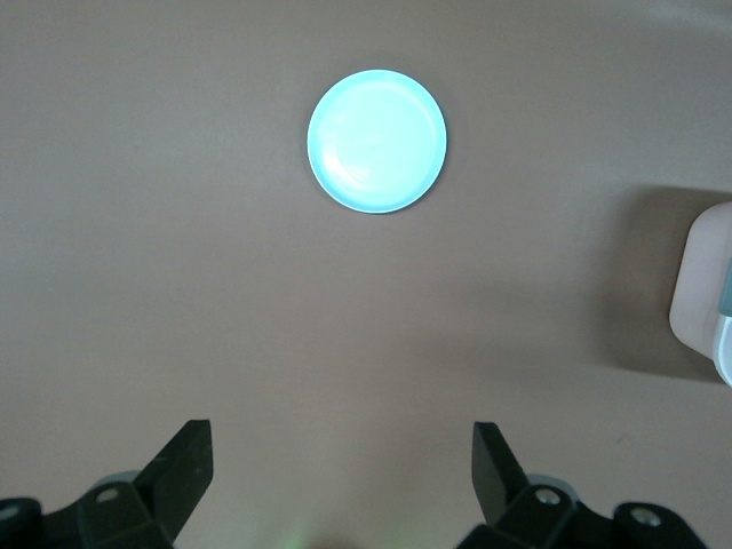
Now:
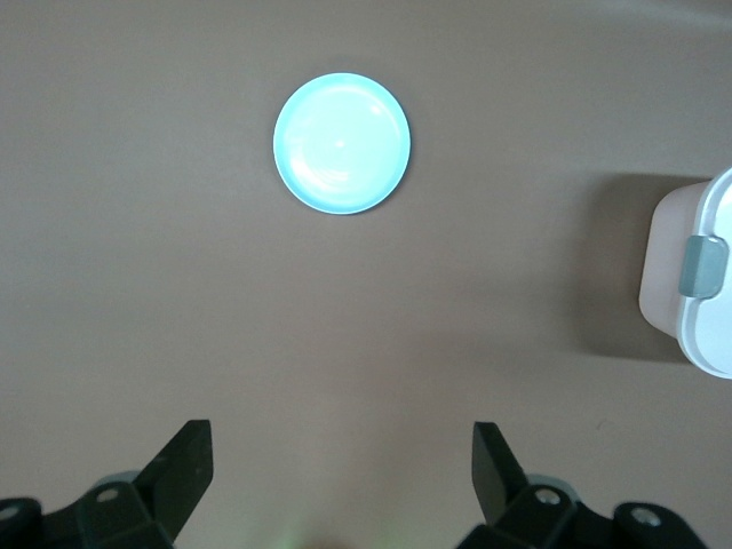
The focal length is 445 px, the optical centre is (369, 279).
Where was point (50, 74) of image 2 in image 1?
[87, 58]
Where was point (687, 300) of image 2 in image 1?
[727, 320]
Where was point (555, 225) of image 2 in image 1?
[587, 235]
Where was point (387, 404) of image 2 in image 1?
[406, 406]
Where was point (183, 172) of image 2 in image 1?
[214, 162]
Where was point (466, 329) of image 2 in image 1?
[490, 336]
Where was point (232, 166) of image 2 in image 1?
[264, 158]
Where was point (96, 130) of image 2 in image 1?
[129, 116]
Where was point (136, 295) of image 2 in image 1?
[160, 283]
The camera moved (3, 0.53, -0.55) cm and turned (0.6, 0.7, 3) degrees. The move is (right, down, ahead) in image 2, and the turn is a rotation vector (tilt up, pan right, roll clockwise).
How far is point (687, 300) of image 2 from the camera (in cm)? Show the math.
Match in image 1: (727, 320)
Lens distortion: small
Corrected for the turn = (727, 320) rotated by (-0.6, -0.7, -3) degrees = (720, 306)
Disparity in x = 720 - 687 = 33 px
Pixels from centre = 720 - 369 = 351 px
Depth = (focal length * move right - pixels from centre * move ahead) / disparity = (445 * 3 - 351 * (-0.55)) / 33 = (1335 - (-193.05)) / 33 = 1528.05 / 33 = 46.3 cm
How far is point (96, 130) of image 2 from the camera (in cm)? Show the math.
Match in image 1: (129, 116)
Lens distortion: small
Corrected for the turn = (129, 116) rotated by (-0.6, -0.7, -3) degrees = (115, 133)
Disparity in x = 115 - 96 = 19 px
Pixels from centre = 115 - 369 = -254 px
Depth = (focal length * move right - pixels from centre * move ahead) / disparity = (445 * 3 - (-254) * (-0.55)) / 19 = (1335 - 139.7) / 19 = 1195.3 / 19 = 62.9 cm
